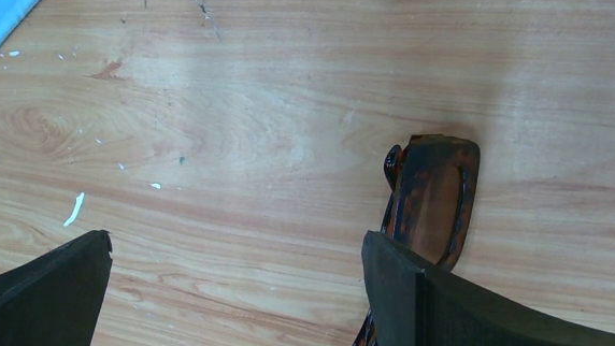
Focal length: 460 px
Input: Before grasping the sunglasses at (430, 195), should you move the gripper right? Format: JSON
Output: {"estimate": true}
